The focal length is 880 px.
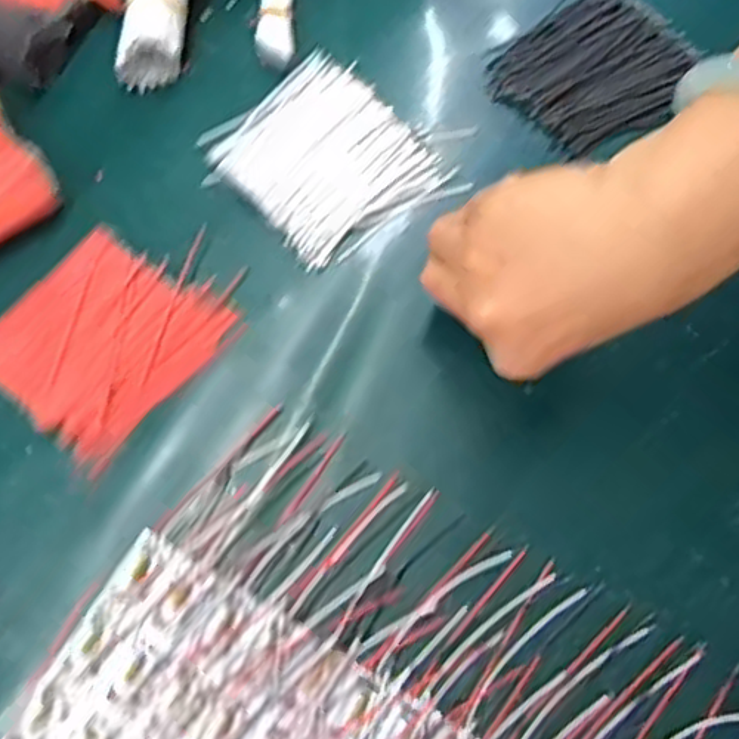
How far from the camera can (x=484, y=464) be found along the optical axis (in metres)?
0.409

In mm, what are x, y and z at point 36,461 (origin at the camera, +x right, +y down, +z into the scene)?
(-154, 43, 412)

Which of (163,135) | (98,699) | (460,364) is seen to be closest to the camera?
(98,699)

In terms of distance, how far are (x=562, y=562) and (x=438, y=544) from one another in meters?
0.056

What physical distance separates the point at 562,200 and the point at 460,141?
0.500ft

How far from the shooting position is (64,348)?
421mm

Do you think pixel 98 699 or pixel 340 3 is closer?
pixel 98 699

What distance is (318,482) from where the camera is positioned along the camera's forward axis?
15.86 inches

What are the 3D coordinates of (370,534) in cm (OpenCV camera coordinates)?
(0.0, 7.5, 40.2)

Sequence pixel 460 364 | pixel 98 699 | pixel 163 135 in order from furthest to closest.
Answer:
pixel 163 135, pixel 460 364, pixel 98 699

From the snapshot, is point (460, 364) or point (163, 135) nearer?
point (460, 364)

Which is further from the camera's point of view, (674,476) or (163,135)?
(163,135)

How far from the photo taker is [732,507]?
1.331 feet

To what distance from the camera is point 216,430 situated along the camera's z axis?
1.365ft

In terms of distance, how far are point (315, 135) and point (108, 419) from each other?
0.571ft

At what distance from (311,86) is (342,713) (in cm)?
30.6

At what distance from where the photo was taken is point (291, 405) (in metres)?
0.420

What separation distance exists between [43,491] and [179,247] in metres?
0.131

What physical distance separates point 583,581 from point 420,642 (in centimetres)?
7.7

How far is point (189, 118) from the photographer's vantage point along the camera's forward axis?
467 mm

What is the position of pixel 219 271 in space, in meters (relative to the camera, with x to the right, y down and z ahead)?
(-0.074, -0.048, 0.433)

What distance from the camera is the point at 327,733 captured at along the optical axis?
38.0cm

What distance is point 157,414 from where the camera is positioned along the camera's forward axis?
417mm
